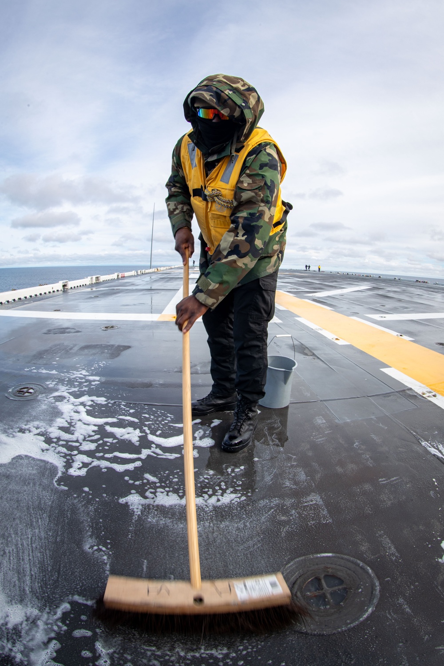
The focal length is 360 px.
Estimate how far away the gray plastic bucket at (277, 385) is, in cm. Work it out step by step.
Endpoints: (283, 356), (273, 408)
Real span ~ 38.6 cm
Span in the image = sqrt((283 - 273)**2 + (408 - 356)**2) = 53 px
Distance from the camera = focal length * real span / span in the image = 360 * 38.6 / 53 = 262.2 cm
